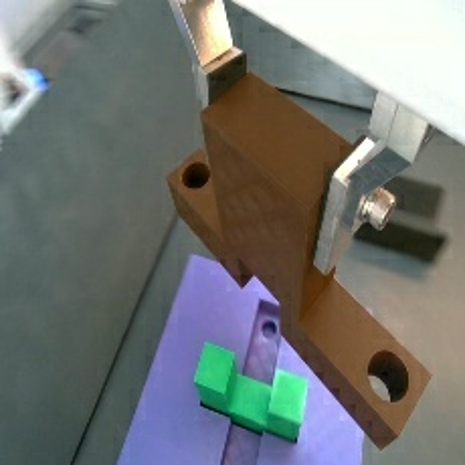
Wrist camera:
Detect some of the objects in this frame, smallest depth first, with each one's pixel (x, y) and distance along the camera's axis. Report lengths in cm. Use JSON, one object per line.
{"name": "green plastic block", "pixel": [286, 413], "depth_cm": 27.4}
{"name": "green plastic block", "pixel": [215, 377], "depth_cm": 28.9}
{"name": "green plastic block", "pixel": [249, 403], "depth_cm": 32.2}

